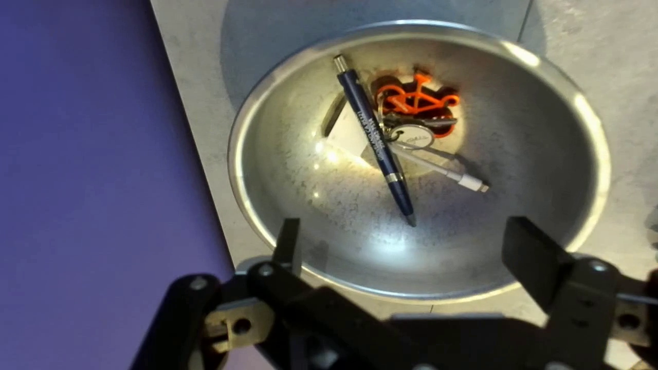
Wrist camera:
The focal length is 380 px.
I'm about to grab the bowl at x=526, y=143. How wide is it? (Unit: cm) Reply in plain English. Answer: The physical width of the bowl at x=526, y=143 comes out to 18.1 cm.
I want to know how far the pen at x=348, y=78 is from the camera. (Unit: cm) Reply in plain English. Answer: The camera sees the pen at x=348, y=78 at a depth of 21.6 cm.
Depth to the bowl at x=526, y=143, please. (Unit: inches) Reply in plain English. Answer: The bowl at x=526, y=143 has a depth from the camera of 8.8 in.
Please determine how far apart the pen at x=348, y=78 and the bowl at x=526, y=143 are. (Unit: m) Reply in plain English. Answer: The estimated distance from the bowl at x=526, y=143 to the pen at x=348, y=78 is 0.112 m.
